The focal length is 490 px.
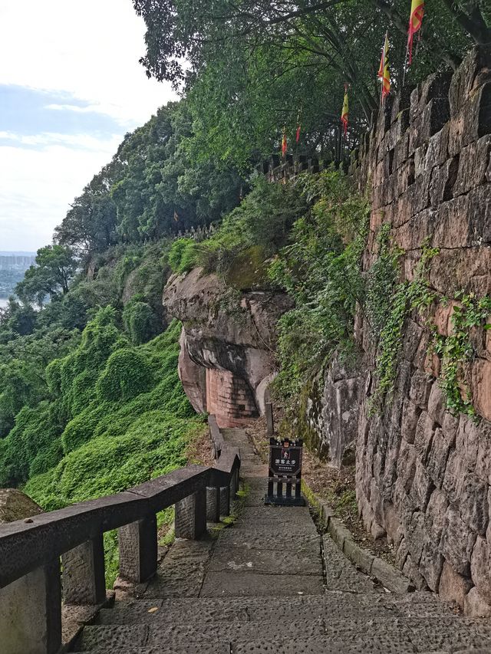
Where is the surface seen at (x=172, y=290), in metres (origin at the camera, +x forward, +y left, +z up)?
(15.80, 2.37, 1.16)

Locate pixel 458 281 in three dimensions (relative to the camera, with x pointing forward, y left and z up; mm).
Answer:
(3434, -1493, 318)

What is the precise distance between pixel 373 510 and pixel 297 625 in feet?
8.74

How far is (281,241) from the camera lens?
42.0 ft

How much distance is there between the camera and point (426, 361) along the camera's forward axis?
395 cm

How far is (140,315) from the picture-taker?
2678 cm

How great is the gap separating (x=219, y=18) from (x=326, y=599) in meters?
9.53

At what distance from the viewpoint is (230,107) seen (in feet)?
40.7

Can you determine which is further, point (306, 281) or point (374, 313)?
point (306, 281)

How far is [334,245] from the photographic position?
31.5 ft

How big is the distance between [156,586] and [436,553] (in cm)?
201

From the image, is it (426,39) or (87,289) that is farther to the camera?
(87,289)

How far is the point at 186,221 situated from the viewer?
35.0 m

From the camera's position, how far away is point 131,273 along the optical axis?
3272 centimetres

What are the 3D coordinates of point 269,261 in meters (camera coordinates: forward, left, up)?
(12.62, -0.62, 1.68)

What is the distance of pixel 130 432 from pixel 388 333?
13900 mm

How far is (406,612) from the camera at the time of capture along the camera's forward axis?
3.01m

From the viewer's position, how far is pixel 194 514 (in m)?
4.45

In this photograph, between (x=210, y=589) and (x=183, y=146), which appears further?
(x=183, y=146)

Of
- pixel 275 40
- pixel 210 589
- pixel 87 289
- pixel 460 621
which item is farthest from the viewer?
pixel 87 289

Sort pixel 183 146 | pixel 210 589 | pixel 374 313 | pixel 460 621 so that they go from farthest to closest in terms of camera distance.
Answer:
1. pixel 183 146
2. pixel 374 313
3. pixel 210 589
4. pixel 460 621

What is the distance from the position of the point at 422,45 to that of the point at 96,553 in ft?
39.3

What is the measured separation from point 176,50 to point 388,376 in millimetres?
8847
